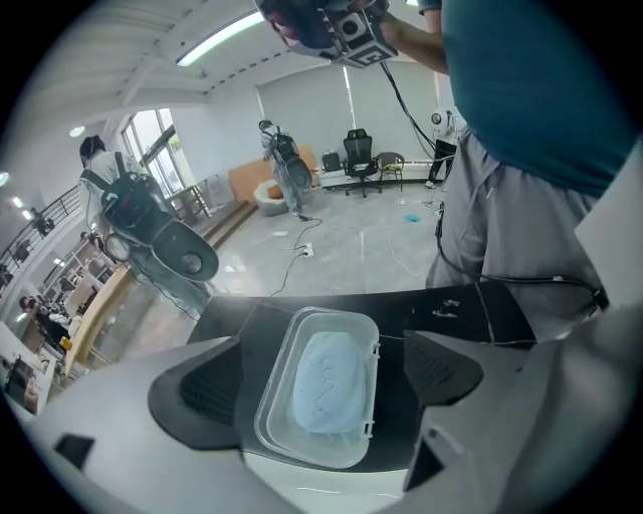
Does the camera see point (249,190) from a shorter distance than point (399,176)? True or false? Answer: False.
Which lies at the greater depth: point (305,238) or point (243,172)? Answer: point (243,172)
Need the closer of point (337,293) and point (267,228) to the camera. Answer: point (337,293)
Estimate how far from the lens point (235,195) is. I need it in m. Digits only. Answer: 3.2
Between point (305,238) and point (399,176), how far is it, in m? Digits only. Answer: 2.4
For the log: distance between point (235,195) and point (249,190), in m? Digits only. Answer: 0.4
